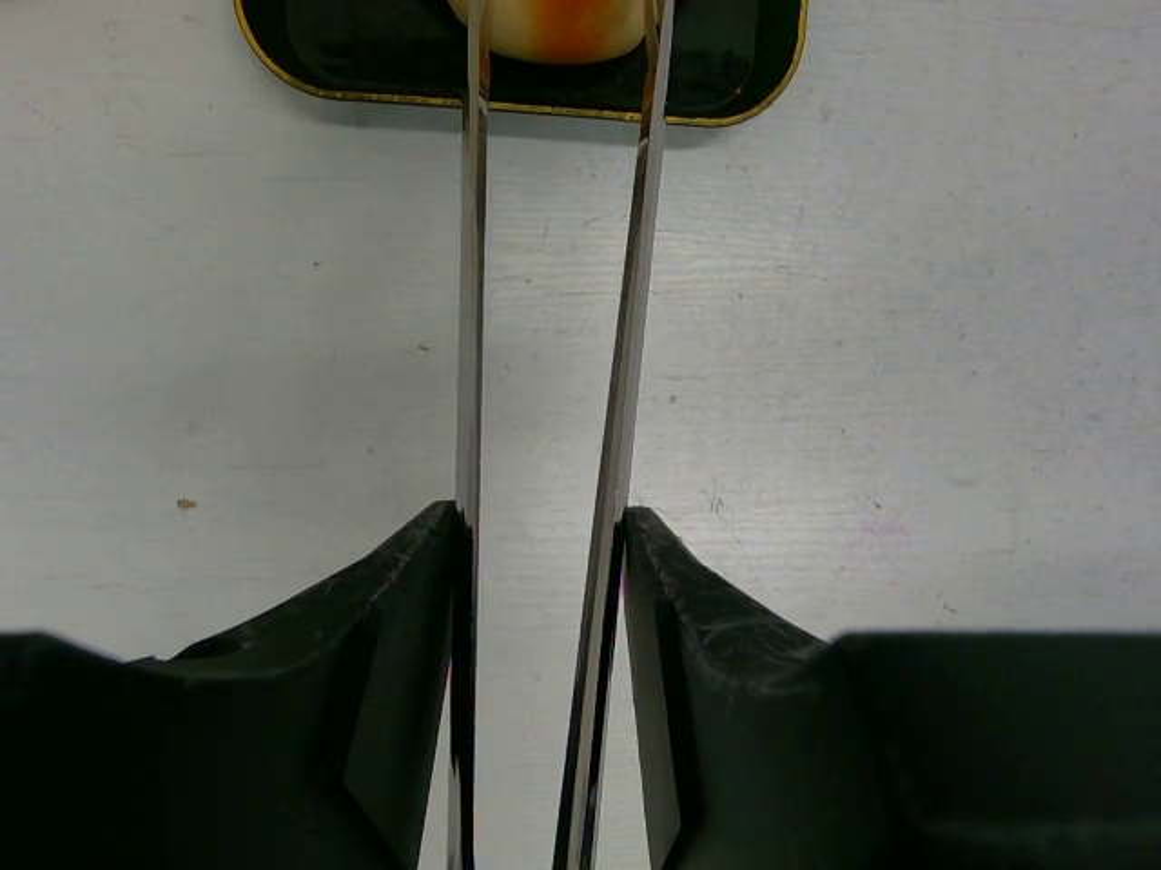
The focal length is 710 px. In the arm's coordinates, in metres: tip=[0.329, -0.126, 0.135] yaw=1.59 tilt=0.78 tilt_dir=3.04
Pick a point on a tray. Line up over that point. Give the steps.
Tray: pixel (726, 55)
Going straight down, the gripper lands at: (519, 450)
Offset right in the picture ≈ 0.073 m
Offset up in the picture ≈ 0.141 m
Picture right, in the arm's axes = (cos(yaw), sin(yaw)) = (cos(1.59), sin(1.59)) = (-0.019, 1.000)
Picture up, in the arm's axes = (-sin(yaw), cos(yaw)) = (-1.000, -0.019)
Move = offset right × picture right + offset up × picture up = 0.073 × (-0.019, 1.000) + 0.141 × (-1.000, -0.019) = (-0.142, 0.070) m
Goal = tip + move = (0.329, -0.126) + (-0.142, 0.070) = (0.187, -0.056) m
Distance to move = √((-0.142)² + 0.070²) = 0.158 m
Lined up already (within 0.02 m)? 0.158 ≥ 0.02, so no
